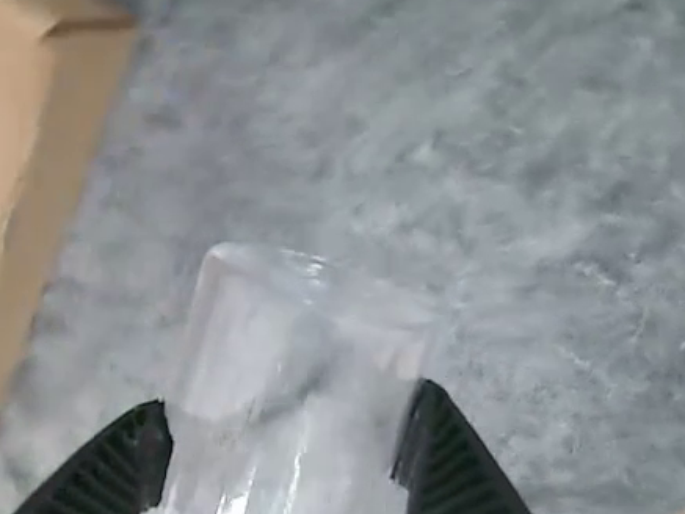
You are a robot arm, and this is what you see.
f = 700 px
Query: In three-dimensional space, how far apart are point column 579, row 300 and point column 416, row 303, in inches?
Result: 1.8in
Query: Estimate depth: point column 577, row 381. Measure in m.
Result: 0.208m
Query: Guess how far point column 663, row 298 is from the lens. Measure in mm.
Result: 199mm
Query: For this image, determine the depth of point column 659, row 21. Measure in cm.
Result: 18.3cm
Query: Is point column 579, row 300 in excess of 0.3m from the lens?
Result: no
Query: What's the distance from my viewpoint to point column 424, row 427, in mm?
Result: 123mm
